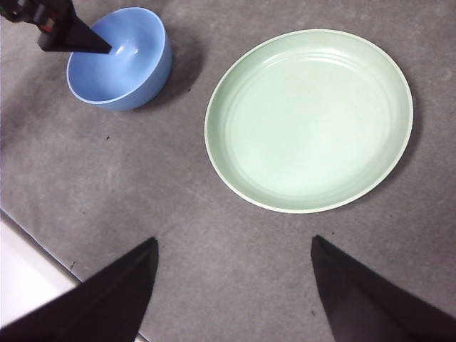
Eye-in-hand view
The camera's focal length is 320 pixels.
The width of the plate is 20.0 centimetres.
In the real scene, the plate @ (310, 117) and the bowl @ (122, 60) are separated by 26.9 centimetres, point to point.
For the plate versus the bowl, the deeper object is the bowl.
